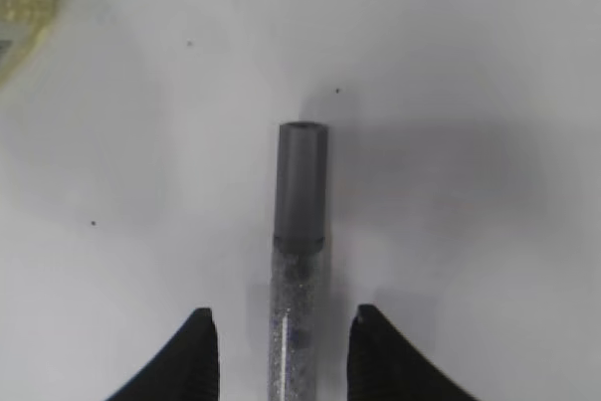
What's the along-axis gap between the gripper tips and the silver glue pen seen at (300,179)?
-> 1.1 cm
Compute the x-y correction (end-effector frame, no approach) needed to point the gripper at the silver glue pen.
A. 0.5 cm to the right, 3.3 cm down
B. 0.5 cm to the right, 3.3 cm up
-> B
